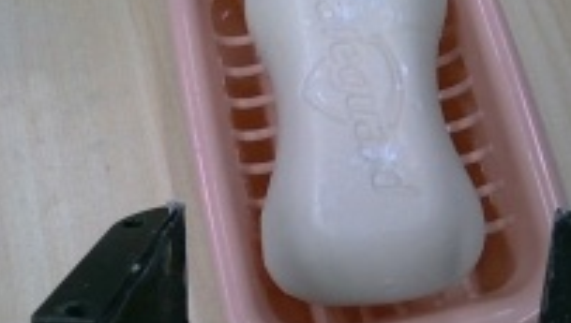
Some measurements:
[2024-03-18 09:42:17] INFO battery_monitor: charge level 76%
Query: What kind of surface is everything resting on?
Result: It is a light-coloured surface with a wood grain.
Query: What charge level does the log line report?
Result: 76%
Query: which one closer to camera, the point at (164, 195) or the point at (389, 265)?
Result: The point at (389, 265), by the look of it.
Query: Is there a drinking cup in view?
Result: No, there is no cup in view.
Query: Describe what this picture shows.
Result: A pale bar of soap with raised lettering sits in a pink slotted dish on a light wooden surface, with black gripper parts at the lower edges.
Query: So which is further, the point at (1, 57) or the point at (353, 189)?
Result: the point at (1, 57)
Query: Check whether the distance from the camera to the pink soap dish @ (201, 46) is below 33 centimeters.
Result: yep
